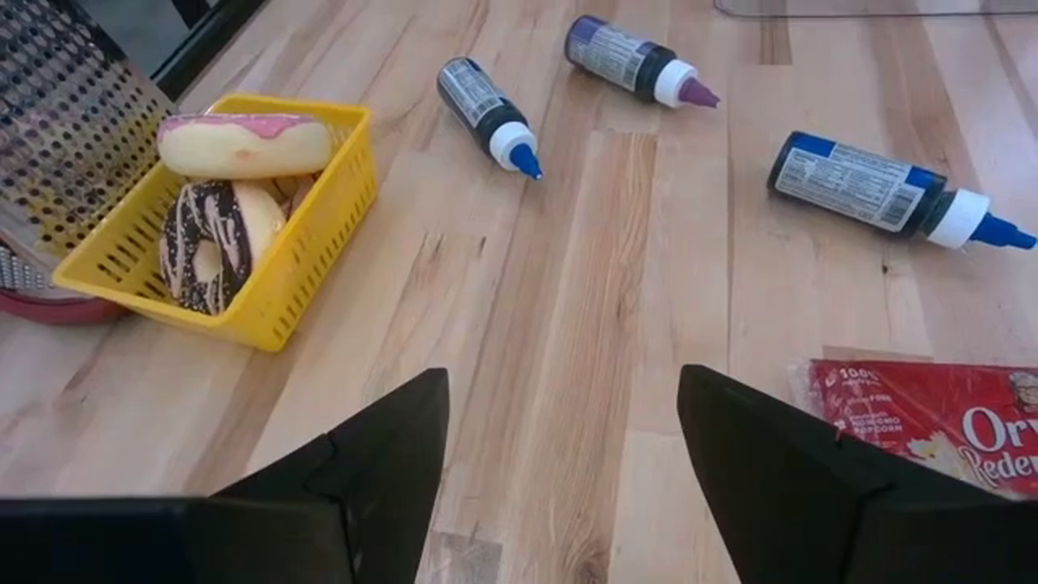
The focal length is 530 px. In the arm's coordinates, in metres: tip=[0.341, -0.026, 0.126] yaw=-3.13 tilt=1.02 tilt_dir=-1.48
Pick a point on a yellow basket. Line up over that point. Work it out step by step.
Yellow basket: at (109, 268)
Where the gripper would land: (591, 544)
Offset right in the image ≈ -0.252 m
Offset up in the image ≈ 0.135 m
Image right, in the arm's axes = (cos(yaw), sin(yaw)) = (cos(-3.13), sin(-3.13)) = (-1.000, -0.012)
Image up, in the arm's axes = (-sin(yaw), cos(yaw)) = (0.012, -1.000)
Move = offset right × image right + offset up × image up = -0.252 × (-1.000, -0.012) + 0.135 × (0.012, -1.000) = (0.254, -0.132) m
Target = tip + move = (0.341, -0.026) + (0.254, -0.132) = (0.595, -0.158) m
Length of the move = √(0.254² + (-0.132)²) = 0.286 m
Lined up already (within 0.02 m)? 0.286 ≥ 0.02, so no
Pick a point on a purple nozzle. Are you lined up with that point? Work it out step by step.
Purple nozzle: at (693, 94)
Where the gripper would land: (591, 544)
Offset right in the image ≈ 0.086 m
Offset up in the image ≈ 0.258 m
Image right, in the arm's axes = (cos(yaw), sin(yaw)) = (cos(-3.13), sin(-3.13)) = (-1.000, -0.012)
Image up, in the arm's axes = (-sin(yaw), cos(yaw)) = (0.012, -1.000)
Move = offset right × image right + offset up × image up = 0.086 × (-1.000, -0.012) + 0.258 × (0.012, -1.000) = (-0.083, -0.259) m
Target = tip + move = (0.341, -0.026) + (-0.083, -0.259) = (0.258, -0.285) m
Length of the move = √((-0.083)² + (-0.259)²) = 0.272 m
Lined up (within 0.02 m)? 0.272 ≥ 0.02, so no
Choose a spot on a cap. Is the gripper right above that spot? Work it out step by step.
Cap: at (513, 140)
Where the gripper would land: (591, 544)
Offset right in the image ≈ -0.029 m
Offset up in the image ≈ 0.221 m
Image right, in the arm's axes = (cos(yaw), sin(yaw)) = (cos(-3.13), sin(-3.13)) = (-1.000, -0.012)
Image up, in the arm's axes = (-sin(yaw), cos(yaw)) = (0.012, -1.000)
Move = offset right × image right + offset up × image up = -0.029 × (-1.000, -0.012) + 0.221 × (0.012, -1.000) = (0.032, -0.221) m
Target = tip + move = (0.341, -0.026) + (0.032, -0.221) = (0.373, -0.247) m
Length of the move = √(0.032² + (-0.221)²) = 0.223 m
Lined up (within 0.02 m)? 0.223 ≥ 0.02, so no
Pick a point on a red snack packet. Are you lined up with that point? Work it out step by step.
Red snack packet: at (946, 414)
Where the gripper would land: (591, 544)
Offset right in the image ≈ 0.147 m
Offset up in the image ≈ 0.041 m
Image right, in the arm's axes = (cos(yaw), sin(yaw)) = (cos(-3.13), sin(-3.13)) = (-1.000, -0.012)
Image up, in the arm's axes = (-sin(yaw), cos(yaw)) = (0.012, -1.000)
Move = offset right × image right + offset up × image up = 0.147 × (-1.000, -0.012) + 0.041 × (0.012, -1.000) = (-0.147, -0.043) m
Target = tip + move = (0.341, -0.026) + (-0.147, -0.043) = (0.194, -0.069) m
Length of the move = √((-0.147)² + (-0.043)²) = 0.153 m
Lined up (within 0.02 m)? 0.153 ≥ 0.02, so no
